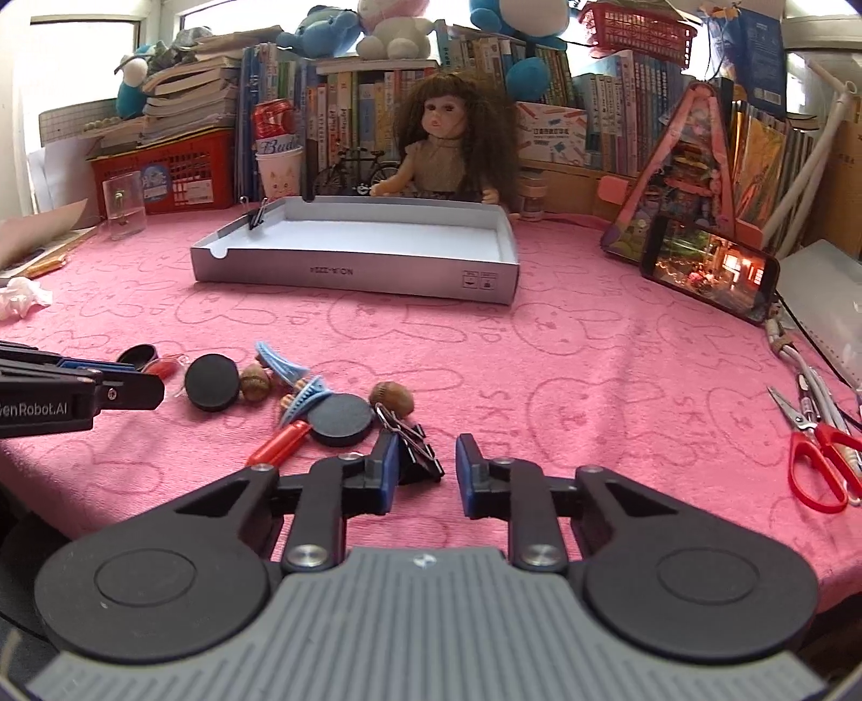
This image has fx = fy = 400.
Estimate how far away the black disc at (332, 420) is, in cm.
20.3
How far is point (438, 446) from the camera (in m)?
0.194
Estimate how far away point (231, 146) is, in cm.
60.4
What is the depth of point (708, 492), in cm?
16.2
